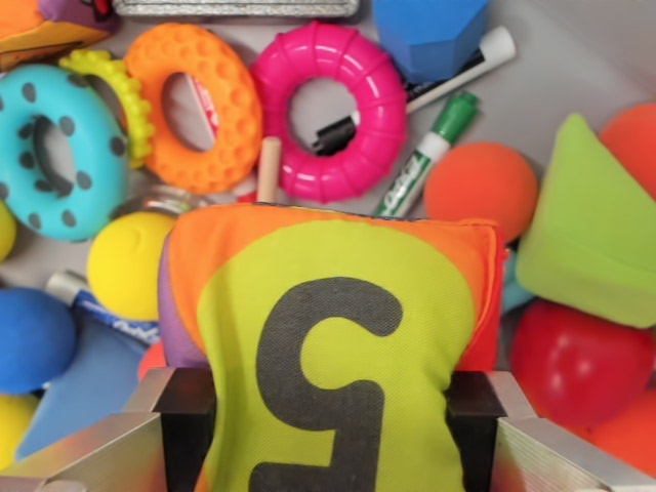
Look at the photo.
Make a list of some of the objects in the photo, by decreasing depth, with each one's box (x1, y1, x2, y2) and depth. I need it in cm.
yellow ball: [0, 395, 38, 469]; 33.3 cm
red ball: [590, 391, 656, 478]; 32.0 cm
red ball: [138, 341, 167, 380]; 30.3 cm
blue ball: [0, 288, 76, 394]; 29.5 cm
green marker: [373, 92, 479, 218]; 29.3 cm
red ball: [510, 300, 655, 427]; 28.8 cm
black marker: [313, 27, 517, 156]; 28.2 cm
red ball: [600, 104, 656, 200]; 27.6 cm
yellow ball: [87, 212, 175, 321]; 27.2 cm
red ball: [424, 141, 538, 243]; 26.9 cm
orange ring: [125, 24, 262, 194]; 26.8 cm
blue spotted ring: [0, 65, 128, 241]; 26.7 cm
pink ring: [252, 22, 407, 203]; 26.4 cm
blue faceted block: [374, 0, 488, 83]; 23.9 cm
green wedge block: [517, 115, 656, 328]; 22.9 cm

